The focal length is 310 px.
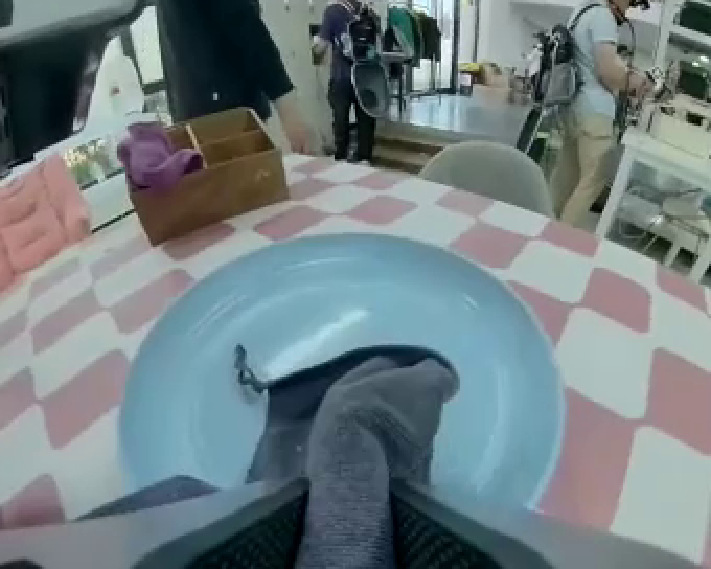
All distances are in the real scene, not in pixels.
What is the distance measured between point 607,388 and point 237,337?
26.8cm

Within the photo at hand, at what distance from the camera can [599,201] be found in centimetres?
224.0

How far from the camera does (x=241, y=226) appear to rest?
382mm

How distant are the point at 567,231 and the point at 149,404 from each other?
443 mm

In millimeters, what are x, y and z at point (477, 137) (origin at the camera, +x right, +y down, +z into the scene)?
(1306, -1616, 3199)

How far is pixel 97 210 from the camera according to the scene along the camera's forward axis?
237.7cm

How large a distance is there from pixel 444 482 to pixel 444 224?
0.28 meters

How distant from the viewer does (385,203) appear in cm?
40.8

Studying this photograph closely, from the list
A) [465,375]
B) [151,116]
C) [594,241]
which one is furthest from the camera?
[151,116]

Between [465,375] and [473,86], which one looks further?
[473,86]

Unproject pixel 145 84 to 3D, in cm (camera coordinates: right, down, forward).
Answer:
(-200.1, -199.4, 252.2)

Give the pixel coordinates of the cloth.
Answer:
(360,419)

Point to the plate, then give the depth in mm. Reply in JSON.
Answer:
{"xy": [193, 365], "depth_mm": 199}

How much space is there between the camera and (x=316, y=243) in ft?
0.88

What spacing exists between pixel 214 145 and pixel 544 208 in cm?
62.3

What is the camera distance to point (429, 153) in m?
3.02

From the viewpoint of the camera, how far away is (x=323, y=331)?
0.762 ft

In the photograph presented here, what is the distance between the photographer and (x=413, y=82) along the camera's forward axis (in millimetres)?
4947

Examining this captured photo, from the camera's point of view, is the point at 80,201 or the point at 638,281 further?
the point at 80,201
